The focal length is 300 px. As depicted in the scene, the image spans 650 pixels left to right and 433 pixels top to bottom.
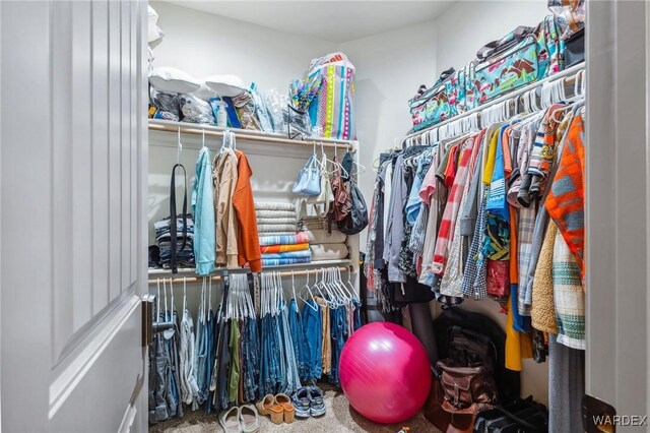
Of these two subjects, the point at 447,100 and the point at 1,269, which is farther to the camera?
the point at 447,100

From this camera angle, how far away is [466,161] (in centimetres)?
150

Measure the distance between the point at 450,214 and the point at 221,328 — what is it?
161cm

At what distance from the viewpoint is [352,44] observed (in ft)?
9.66

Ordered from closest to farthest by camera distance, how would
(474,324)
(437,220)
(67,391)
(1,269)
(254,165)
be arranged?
(1,269), (67,391), (437,220), (474,324), (254,165)

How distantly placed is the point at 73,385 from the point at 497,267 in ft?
4.52

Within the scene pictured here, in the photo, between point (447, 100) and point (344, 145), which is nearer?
point (447, 100)

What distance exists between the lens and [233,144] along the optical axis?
2.16 metres

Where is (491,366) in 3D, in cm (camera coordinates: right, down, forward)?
(96, 87, 177)

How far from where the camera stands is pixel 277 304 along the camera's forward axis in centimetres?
225

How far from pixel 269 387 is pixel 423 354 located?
110cm

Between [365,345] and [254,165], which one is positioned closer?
[365,345]

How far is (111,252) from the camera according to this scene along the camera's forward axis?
0.49 metres

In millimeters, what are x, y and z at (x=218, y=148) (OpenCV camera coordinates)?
(-843, -536, 2418)

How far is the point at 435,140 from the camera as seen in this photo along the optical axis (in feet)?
7.10

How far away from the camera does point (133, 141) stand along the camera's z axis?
2.09 ft

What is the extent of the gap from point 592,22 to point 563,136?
0.68 metres

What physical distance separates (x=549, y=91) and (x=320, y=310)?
192cm

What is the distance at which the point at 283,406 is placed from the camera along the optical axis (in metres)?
2.02

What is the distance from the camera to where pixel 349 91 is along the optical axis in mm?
2580

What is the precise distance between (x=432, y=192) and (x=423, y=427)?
4.76ft

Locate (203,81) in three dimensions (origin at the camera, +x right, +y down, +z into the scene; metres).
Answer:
(-0.84, -0.93, 2.11)

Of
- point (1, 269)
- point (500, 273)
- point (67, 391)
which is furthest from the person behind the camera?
point (500, 273)
